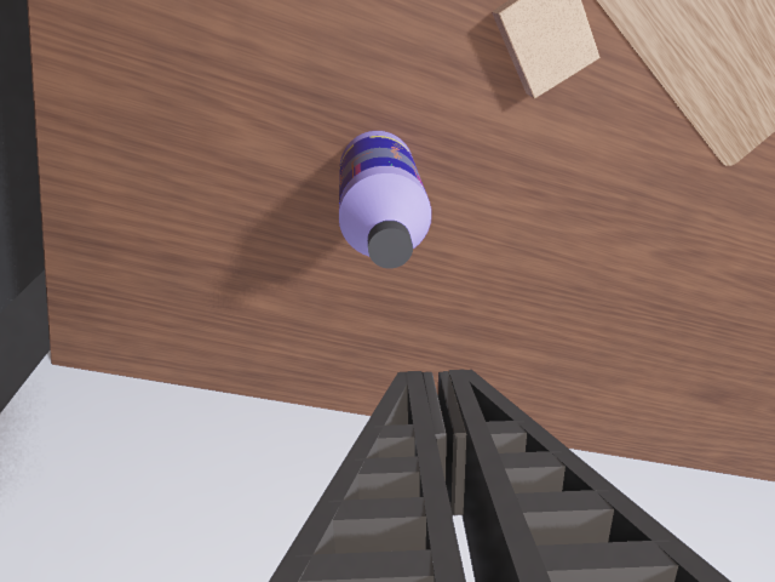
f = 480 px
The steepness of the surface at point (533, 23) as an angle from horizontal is 0 deg.
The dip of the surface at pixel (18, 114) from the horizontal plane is 90 deg.
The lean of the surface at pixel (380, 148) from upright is 0 deg.
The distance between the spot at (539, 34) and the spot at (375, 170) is 0.17m.
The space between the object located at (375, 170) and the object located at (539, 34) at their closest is 0.11m.
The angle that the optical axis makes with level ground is 56 deg.
